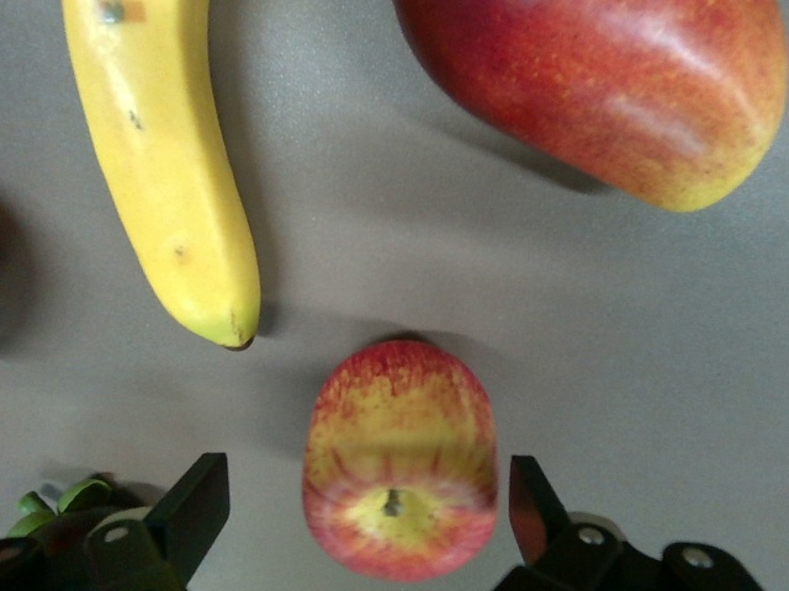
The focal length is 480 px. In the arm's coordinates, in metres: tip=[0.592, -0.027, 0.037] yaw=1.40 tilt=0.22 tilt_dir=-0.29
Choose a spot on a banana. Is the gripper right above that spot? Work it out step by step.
Banana: pixel (167, 172)
Spot straight below the gripper: (368, 481)
Error right in the picture ≈ -0.055 m
Error up in the picture ≈ 0.104 m
Picture right, in the arm's axes = (cos(yaw), sin(yaw)) = (cos(1.40), sin(1.40)) = (0.170, 0.985)
Picture up, in the arm's axes = (-sin(yaw), cos(yaw)) = (-0.985, 0.170)
Move = error right × picture right + error up × picture up = -0.055 × (0.170, 0.985) + 0.104 × (-0.985, 0.170) = (-0.112, -0.036) m
Goal = tip + move = (0.592, -0.027) + (-0.112, -0.036) = (0.480, -0.063) m
Length of the move = √((-0.112)² + (-0.036)²) = 0.118 m
Lined up (within 0.02 m)? 0.118 ≥ 0.02, so no
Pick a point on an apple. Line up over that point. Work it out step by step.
Apple: pixel (401, 475)
Spot straight below the gripper: (368, 481)
Error right in the picture ≈ 0.013 m
Error up in the picture ≈ 0.019 m
Picture right, in the arm's axes = (cos(yaw), sin(yaw)) = (cos(1.40), sin(1.40)) = (0.170, 0.985)
Picture up, in the arm's axes = (-sin(yaw), cos(yaw)) = (-0.985, 0.170)
Move = error right × picture right + error up × picture up = 0.013 × (0.170, 0.985) + 0.019 × (-0.985, 0.170) = (-0.017, 0.016) m
Goal = tip + move = (0.592, -0.027) + (-0.017, 0.016) = (0.575, -0.011) m
Length of the move = √((-0.017)² + 0.016²) = 0.023 m
Lined up to begin with (within 0.02 m)? 0.023 ≥ 0.02, so no
